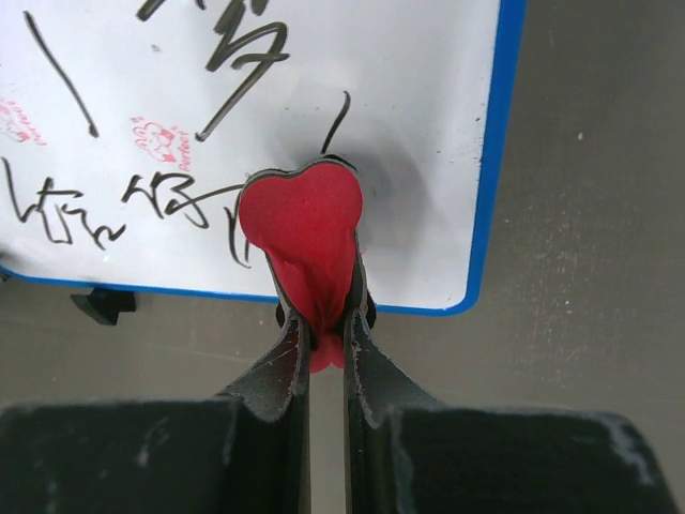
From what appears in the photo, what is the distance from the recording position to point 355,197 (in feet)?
0.412

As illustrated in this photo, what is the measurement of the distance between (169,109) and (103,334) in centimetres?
22.2

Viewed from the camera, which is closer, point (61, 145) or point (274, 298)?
point (61, 145)

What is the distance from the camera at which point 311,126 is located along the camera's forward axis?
140 millimetres

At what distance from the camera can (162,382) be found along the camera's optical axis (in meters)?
0.299

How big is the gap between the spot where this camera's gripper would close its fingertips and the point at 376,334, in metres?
0.107

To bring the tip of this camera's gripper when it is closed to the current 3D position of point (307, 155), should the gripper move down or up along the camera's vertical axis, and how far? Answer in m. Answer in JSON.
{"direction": "up", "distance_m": 0.058}

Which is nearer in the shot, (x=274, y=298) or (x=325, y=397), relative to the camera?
(x=274, y=298)

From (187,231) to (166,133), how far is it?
5.8cm

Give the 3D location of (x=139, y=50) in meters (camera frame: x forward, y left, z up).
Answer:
(0.129, 0.063, 0.065)

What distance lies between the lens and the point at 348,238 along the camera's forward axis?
12.8 cm

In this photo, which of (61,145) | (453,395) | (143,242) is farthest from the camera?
(453,395)

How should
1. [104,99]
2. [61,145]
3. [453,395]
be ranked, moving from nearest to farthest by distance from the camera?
1. [104,99]
2. [61,145]
3. [453,395]

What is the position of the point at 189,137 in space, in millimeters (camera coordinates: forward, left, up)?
(154, 56, 45)

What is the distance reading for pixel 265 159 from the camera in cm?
15.5

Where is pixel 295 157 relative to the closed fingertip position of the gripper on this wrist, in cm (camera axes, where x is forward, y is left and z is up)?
(0.3, 1.3, 5.7)

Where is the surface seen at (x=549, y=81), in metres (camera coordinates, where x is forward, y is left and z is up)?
(0.200, -0.100, 0.086)

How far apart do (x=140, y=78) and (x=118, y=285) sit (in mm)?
160

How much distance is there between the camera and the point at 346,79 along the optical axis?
12.5cm

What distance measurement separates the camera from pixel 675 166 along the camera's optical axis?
0.639ft

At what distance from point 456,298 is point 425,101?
0.105m

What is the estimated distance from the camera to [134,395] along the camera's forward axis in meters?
0.309

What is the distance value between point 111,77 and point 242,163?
50 mm

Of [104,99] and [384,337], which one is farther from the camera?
[384,337]

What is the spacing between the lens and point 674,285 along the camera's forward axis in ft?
0.675

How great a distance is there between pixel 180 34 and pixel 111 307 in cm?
20.6

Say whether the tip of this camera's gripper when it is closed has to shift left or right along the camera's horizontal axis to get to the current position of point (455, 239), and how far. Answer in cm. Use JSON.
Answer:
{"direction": "right", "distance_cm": 5.0}
